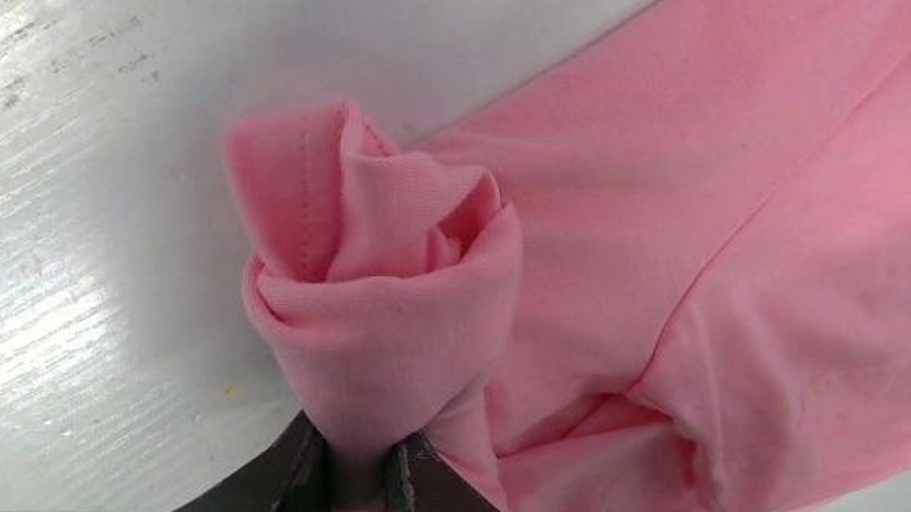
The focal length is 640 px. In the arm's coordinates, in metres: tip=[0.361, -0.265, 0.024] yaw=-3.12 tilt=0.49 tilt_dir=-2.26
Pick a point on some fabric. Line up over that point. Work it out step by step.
Fabric: at (627, 286)
Spot straight below the gripper: (363, 414)
Error right in the picture: about 0.072 m
Error up in the picture: about 0.020 m
Picture right, in the arm's axes = (cos(yaw), sin(yaw)) = (cos(-3.12), sin(-3.12)) = (-1.000, -0.022)
Picture up, in the arm's axes = (-sin(yaw), cos(yaw)) = (0.022, -1.000)
Move = error right * picture right + error up * picture up = 0.072 * (-1.000, -0.022) + 0.020 * (0.022, -1.000) = (-0.072, -0.022) m
Target = tip + move = (0.361, -0.265) + (-0.072, -0.022) = (0.289, -0.287) m
Distance to move = sqrt((-0.072)^2 + (-0.022)^2) = 0.075 m
Already lined up (within 0.02 m)? 0.075 >= 0.02, so no
